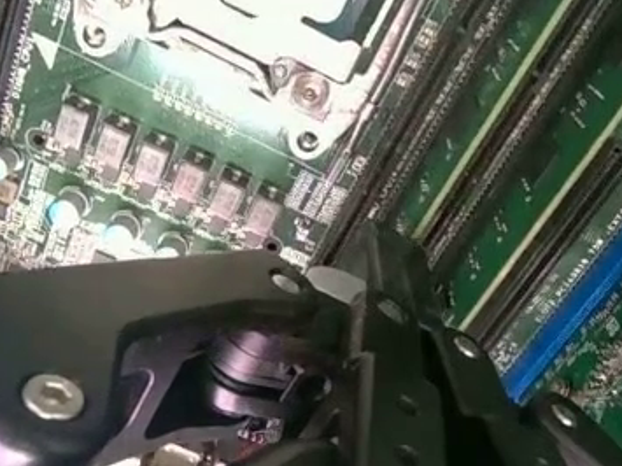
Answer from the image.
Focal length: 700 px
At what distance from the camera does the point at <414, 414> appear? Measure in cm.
Around 9.5 centimetres.
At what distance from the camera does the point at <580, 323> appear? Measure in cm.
Around 18.3 centimetres.
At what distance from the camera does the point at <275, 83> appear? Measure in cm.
Around 16.9 centimetres.
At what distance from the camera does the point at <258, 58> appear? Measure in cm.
Around 16.5 centimetres.
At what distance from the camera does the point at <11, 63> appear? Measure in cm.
Around 17.4 centimetres.
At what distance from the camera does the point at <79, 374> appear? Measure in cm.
Around 7.8 centimetres.
